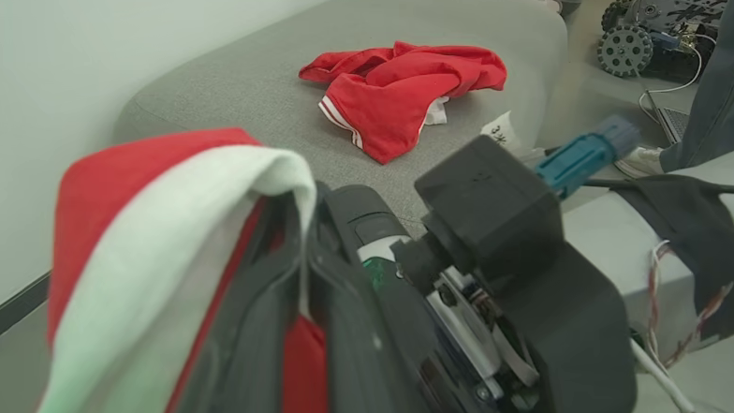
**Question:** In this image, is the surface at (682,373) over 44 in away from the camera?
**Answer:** nope

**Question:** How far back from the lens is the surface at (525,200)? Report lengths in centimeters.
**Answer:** The surface at (525,200) sits about 14.2 cm away.

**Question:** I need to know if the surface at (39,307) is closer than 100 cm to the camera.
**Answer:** yep

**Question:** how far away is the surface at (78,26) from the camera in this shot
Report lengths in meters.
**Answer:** 0.540 m.

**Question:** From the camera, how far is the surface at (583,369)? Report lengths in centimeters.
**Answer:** 15.5 cm, roughly.

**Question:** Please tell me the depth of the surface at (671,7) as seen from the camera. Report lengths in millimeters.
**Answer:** It's about 1775 mm away.

